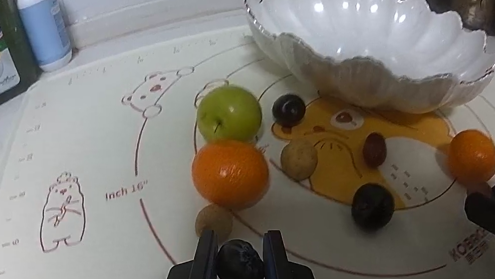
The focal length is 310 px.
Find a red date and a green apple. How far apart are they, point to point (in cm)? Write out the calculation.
Red date: at (373, 149), depth ≈ 21.0 cm
Green apple: at (229, 114), depth ≈ 21.1 cm
Gap in the image plane ≈ 10.8 cm
Depth gap = 21.1 − 21.0 = 0.1 cm
Total distance = √(gap in the image plane² + depth gap²) = √(10.8² + 0.1²) = 10.8 cm
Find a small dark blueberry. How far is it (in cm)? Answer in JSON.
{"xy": [241, 265], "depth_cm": 10.8}
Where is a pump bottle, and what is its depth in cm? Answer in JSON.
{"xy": [42, 19], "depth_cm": 32.7}
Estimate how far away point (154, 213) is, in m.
0.200
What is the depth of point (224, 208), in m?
0.180
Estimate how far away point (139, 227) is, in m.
0.192
